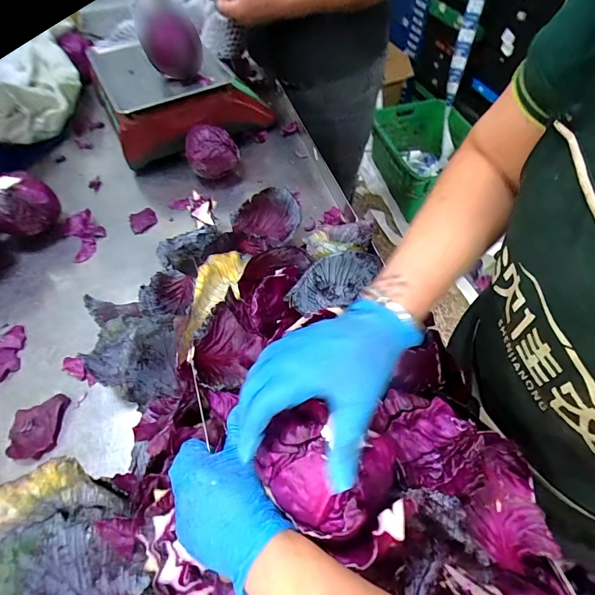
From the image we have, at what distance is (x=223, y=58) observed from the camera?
3.036ft

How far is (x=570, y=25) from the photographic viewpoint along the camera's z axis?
238 millimetres

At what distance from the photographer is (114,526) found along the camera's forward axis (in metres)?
0.367

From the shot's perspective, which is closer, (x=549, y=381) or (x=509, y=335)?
(x=549, y=381)

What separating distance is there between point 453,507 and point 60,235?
28.25 inches

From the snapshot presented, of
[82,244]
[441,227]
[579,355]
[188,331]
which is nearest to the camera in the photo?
[579,355]

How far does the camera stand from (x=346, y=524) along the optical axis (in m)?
0.267

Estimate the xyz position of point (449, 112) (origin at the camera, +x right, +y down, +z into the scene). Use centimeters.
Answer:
(76.5, -92.6, 181.9)

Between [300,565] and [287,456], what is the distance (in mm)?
70

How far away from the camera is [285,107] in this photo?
0.899m

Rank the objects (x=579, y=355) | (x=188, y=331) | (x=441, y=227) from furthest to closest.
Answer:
(x=188, y=331) > (x=441, y=227) > (x=579, y=355)

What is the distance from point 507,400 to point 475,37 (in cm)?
191.1

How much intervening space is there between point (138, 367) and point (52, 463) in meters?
0.131

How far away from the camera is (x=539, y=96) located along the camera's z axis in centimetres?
26.3

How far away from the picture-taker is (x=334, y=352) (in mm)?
275

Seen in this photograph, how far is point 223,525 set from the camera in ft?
0.947

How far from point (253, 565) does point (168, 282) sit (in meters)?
0.393

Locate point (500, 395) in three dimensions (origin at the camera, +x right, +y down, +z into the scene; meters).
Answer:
(0.207, 0.100, 0.369)

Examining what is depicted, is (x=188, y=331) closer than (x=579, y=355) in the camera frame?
No

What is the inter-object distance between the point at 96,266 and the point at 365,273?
1.481ft

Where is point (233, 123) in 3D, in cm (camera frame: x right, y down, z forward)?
(-13.4, -36.5, 76.0)

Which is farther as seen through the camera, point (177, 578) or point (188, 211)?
point (188, 211)

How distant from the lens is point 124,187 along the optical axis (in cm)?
73.6
